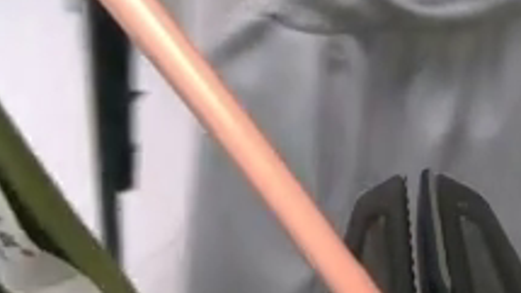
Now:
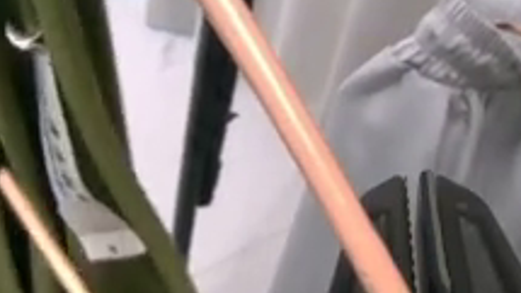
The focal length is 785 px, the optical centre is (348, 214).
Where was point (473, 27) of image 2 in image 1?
out of view
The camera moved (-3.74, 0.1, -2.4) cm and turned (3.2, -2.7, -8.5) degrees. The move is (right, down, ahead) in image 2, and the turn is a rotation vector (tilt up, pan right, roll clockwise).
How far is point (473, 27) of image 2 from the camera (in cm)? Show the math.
In image 1: out of view, so can't triangulate
Estimated depth ~ 40.5 cm
